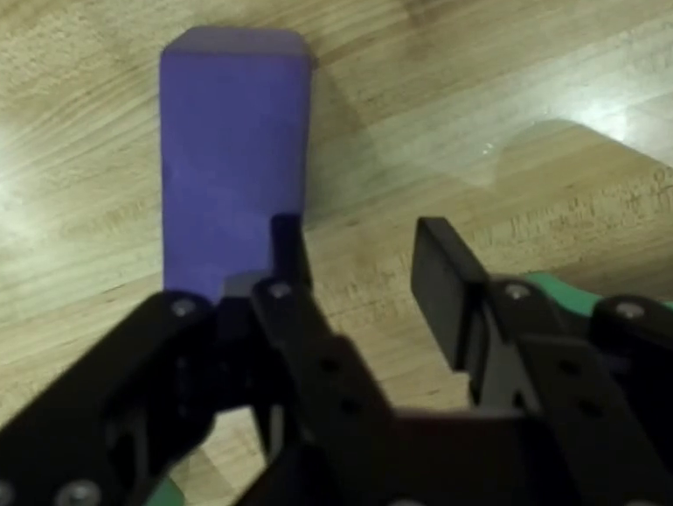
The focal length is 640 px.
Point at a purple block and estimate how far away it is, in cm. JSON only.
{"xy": [235, 71], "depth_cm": 15.9}
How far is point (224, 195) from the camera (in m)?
0.17
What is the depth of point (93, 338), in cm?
27.8
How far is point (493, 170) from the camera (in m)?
0.24
